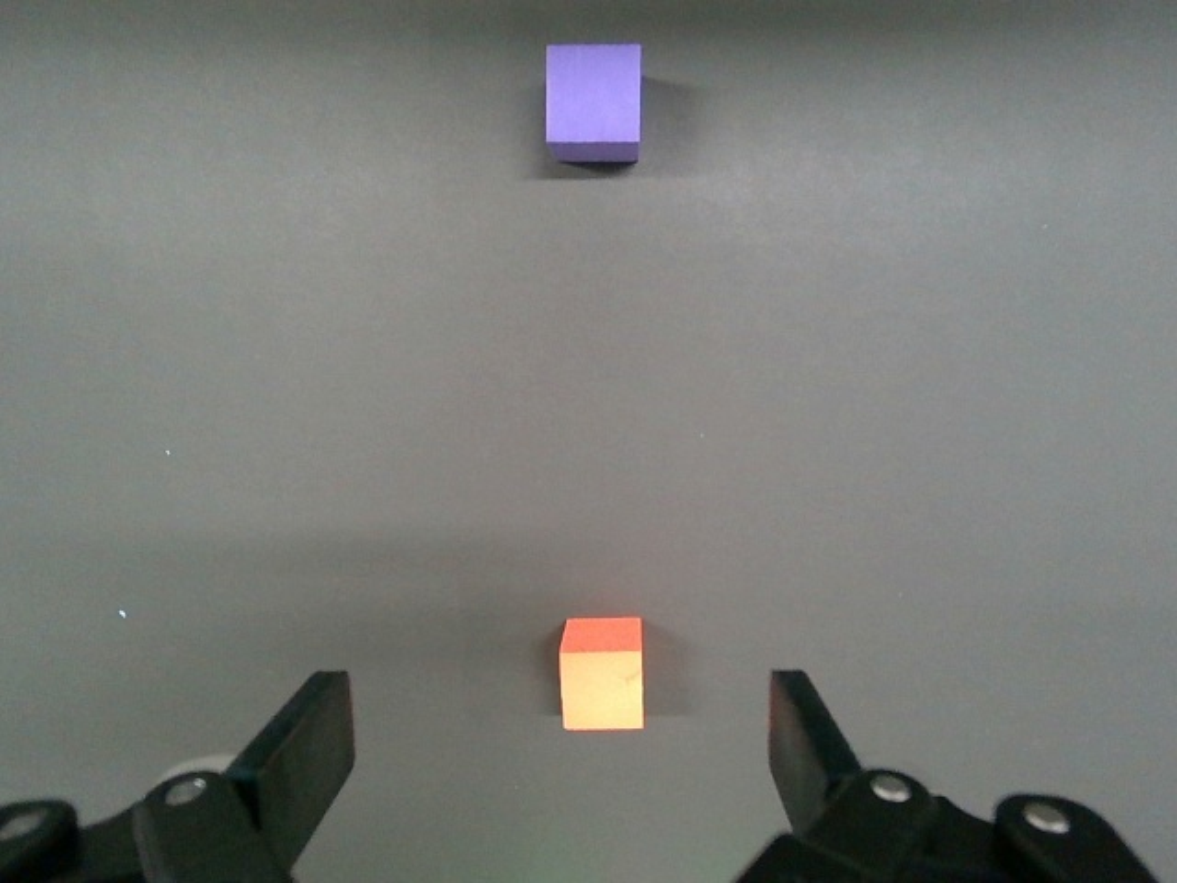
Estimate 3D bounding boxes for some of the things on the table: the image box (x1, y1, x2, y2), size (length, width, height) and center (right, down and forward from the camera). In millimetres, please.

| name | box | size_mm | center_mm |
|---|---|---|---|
| purple cube | [546, 44, 642, 164] | [65, 59, 58] | [6, -223, 484] |
| orange cube | [559, 618, 644, 730] | [71, 60, 55] | [12, 177, 555] |

